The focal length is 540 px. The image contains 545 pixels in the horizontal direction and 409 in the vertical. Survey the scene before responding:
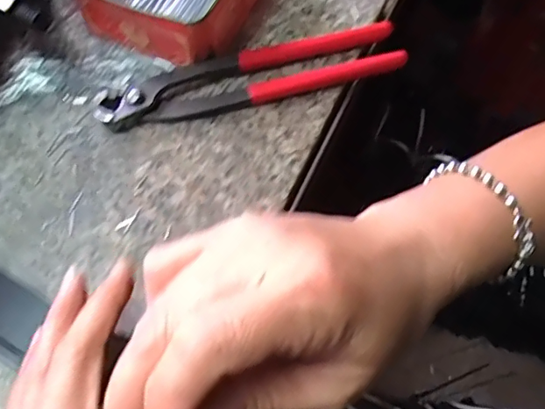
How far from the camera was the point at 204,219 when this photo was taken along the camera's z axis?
0.31 m

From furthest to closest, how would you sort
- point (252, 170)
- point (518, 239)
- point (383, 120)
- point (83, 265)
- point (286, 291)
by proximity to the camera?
point (383, 120), point (252, 170), point (83, 265), point (518, 239), point (286, 291)

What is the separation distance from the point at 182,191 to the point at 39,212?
0.08 meters

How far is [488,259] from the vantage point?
0.703 ft

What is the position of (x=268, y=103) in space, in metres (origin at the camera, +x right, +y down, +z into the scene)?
(-0.003, -0.065, 0.343)

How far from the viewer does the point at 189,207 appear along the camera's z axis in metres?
0.32

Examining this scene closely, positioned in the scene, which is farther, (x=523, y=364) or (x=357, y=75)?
(x=523, y=364)

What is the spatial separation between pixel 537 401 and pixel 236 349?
3.609 ft

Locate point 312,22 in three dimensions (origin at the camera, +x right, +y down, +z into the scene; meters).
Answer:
(0.028, -0.126, 0.374)

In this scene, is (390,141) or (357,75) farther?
(390,141)

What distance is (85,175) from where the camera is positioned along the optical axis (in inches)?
12.60

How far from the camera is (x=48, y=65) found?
349mm

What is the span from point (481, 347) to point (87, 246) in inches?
37.40

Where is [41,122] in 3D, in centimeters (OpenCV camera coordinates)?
(-14.4, -5.1, 33.6)

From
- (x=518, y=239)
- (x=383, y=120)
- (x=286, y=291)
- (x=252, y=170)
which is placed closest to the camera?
(x=286, y=291)

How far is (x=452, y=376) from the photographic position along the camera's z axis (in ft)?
3.45

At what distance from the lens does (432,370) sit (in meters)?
1.05

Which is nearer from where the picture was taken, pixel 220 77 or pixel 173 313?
pixel 173 313

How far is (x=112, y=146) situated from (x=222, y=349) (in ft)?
0.72

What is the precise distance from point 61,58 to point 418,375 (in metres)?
0.92

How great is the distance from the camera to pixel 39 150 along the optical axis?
32.7 cm

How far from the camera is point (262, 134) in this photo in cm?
33.4

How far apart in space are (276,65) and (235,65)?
0.090 feet
